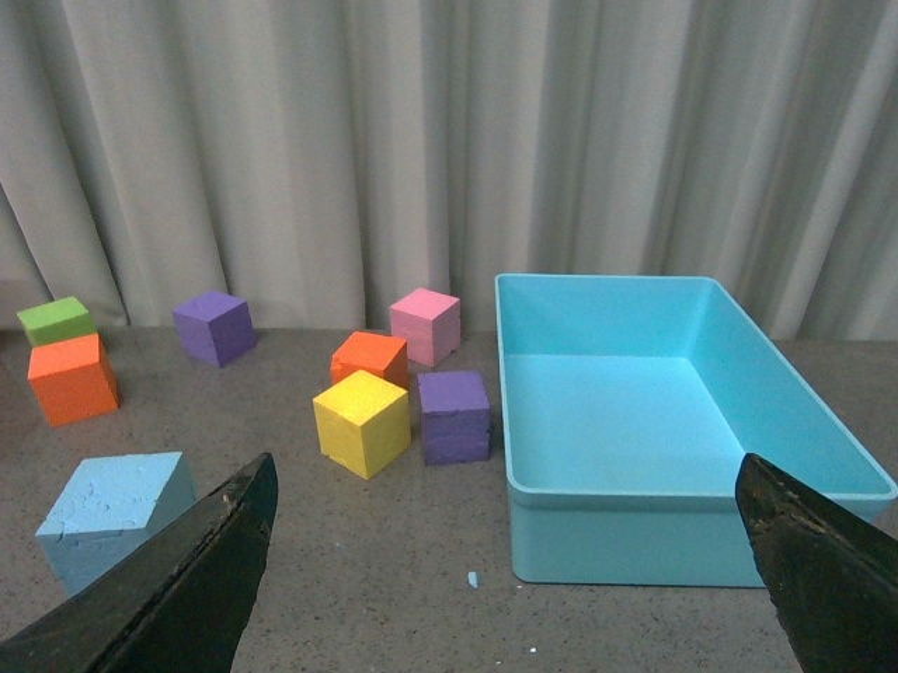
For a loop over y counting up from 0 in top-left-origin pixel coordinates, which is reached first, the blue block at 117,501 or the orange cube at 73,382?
The orange cube
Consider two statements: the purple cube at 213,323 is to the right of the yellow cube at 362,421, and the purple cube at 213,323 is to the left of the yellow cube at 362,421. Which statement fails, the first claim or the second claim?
The first claim
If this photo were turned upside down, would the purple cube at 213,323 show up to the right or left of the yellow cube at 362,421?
Right
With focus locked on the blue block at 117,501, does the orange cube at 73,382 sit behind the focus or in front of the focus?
Behind the focus
